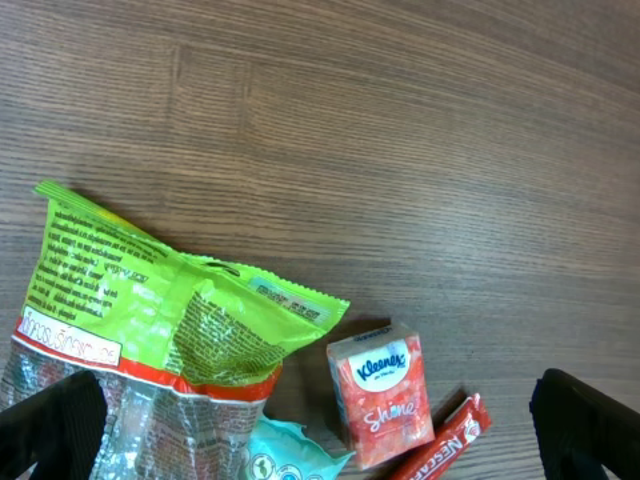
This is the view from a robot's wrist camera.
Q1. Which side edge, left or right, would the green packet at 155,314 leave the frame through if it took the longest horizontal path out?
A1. right

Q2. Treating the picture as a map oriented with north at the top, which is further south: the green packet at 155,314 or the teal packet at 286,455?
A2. the teal packet

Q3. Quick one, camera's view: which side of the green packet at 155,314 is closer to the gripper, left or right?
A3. right

